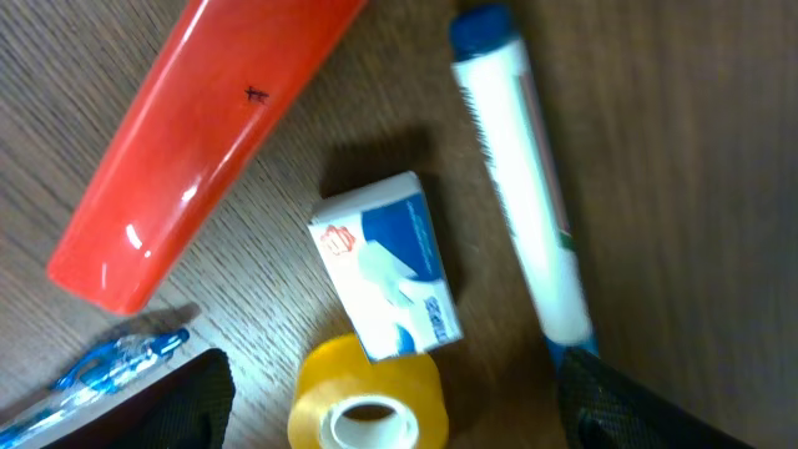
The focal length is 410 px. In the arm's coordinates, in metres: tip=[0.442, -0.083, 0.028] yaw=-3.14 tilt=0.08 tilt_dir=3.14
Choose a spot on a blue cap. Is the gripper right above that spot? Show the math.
Blue cap: pixel (480, 30)
Where the gripper would land: (390, 307)
Offset right in the picture ≈ 0.020 m
Offset up in the picture ≈ 0.072 m
Picture right, in the arm's axes = (cos(yaw), sin(yaw)) = (cos(-3.14), sin(-3.14)) = (-1.000, -0.002)
Picture up, in the arm's axes = (-sin(yaw), cos(yaw)) = (0.002, -1.000)
Move = offset right × picture right + offset up × picture up = 0.020 × (-1.000, -0.002) + 0.072 × (0.002, -1.000) = (-0.020, -0.072) m
Target = tip + move = (0.442, -0.083) + (-0.020, -0.072) = (0.422, -0.155) m
Distance to move = √((-0.020)² + (-0.072)²) = 0.075 m
Lined up (within 0.02 m)? 0.075 ≥ 0.02, so no
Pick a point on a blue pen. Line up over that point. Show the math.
Blue pen: pixel (129, 357)
Where the gripper would land: (390, 307)
Offset right in the picture ≈ -0.084 m
Offset up in the picture ≈ -0.023 m
Picture right, in the arm's axes = (cos(yaw), sin(yaw)) = (cos(-3.14), sin(-3.14)) = (-1.000, -0.002)
Picture up, in the arm's axes = (-sin(yaw), cos(yaw)) = (0.002, -1.000)
Move = offset right × picture right + offset up × picture up = -0.084 × (-1.000, -0.002) + (-0.023) × (0.002, -1.000) = (0.084, 0.023) m
Target = tip + move = (0.442, -0.083) + (0.084, 0.023) = (0.526, -0.060) m
Distance to move = √(0.084² + 0.023²) = 0.087 m
Lined up to begin with (within 0.02 m)? 0.087 ≥ 0.02, so no
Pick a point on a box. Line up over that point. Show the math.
Box: pixel (369, 226)
Where the gripper would land: (390, 307)
Offset right in the picture ≈ -0.005 m
Offset up in the picture ≈ 0.026 m
Picture right, in the arm's axes = (cos(yaw), sin(yaw)) = (cos(-3.14), sin(-3.14)) = (-1.000, -0.002)
Picture up, in the arm's axes = (-sin(yaw), cos(yaw)) = (0.002, -1.000)
Move = offset right × picture right + offset up × picture up = -0.005 × (-1.000, -0.002) + 0.026 × (0.002, -1.000) = (0.005, -0.026) m
Target = tip + move = (0.442, -0.083) + (0.005, -0.026) = (0.447, -0.109) m
Distance to move = √(0.005² + (-0.026)²) = 0.026 m
Lined up to begin with (within 0.02 m)? 0.026 ≥ 0.02, so no
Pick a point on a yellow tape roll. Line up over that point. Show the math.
Yellow tape roll: pixel (344, 384)
Where the gripper would land: (390, 307)
Offset right in the picture ≈ -0.014 m
Offset up in the picture ≈ -0.028 m
Picture right, in the arm's axes = (cos(yaw), sin(yaw)) = (cos(-3.14), sin(-3.14)) = (-1.000, -0.002)
Picture up, in the arm's axes = (-sin(yaw), cos(yaw)) = (0.002, -1.000)
Move = offset right × picture right + offset up × picture up = -0.014 × (-1.000, -0.002) + (-0.028) × (0.002, -1.000) = (0.014, 0.028) m
Target = tip + move = (0.442, -0.083) + (0.014, 0.028) = (0.456, -0.055) m
Distance to move = √(0.014² + 0.028²) = 0.031 m
Lined up to begin with (within 0.02 m)? 0.031 ≥ 0.02, so no
